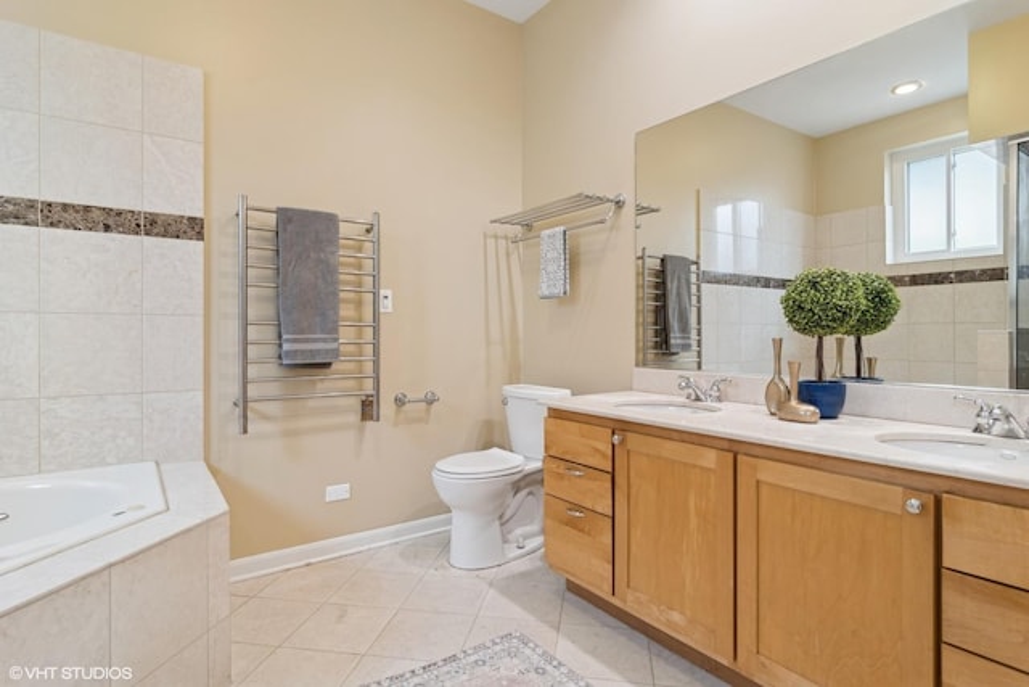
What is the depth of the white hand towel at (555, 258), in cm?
271.1
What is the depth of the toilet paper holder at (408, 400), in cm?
278.1
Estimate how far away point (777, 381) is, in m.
1.69
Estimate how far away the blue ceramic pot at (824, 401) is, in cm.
163.5
